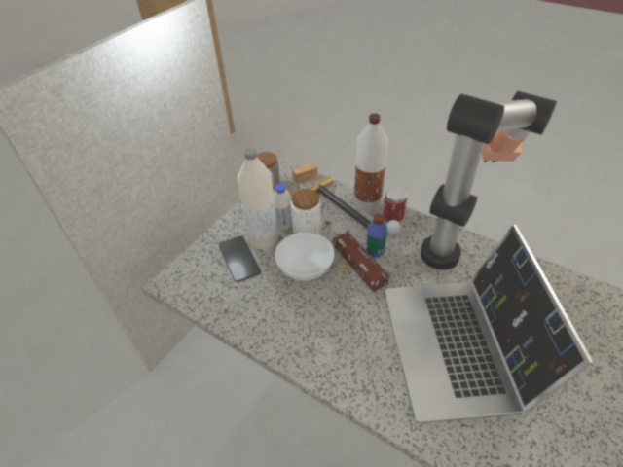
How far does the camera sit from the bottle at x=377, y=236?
Approx. 1.20 m.
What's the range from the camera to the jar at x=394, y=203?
Approx. 1.30 m.
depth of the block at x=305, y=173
Approx. 1.48 m.
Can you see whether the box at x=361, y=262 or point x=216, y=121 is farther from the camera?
Point x=216, y=121.
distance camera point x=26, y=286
Approx. 2.15 m.
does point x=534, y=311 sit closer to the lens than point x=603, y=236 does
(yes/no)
Yes.
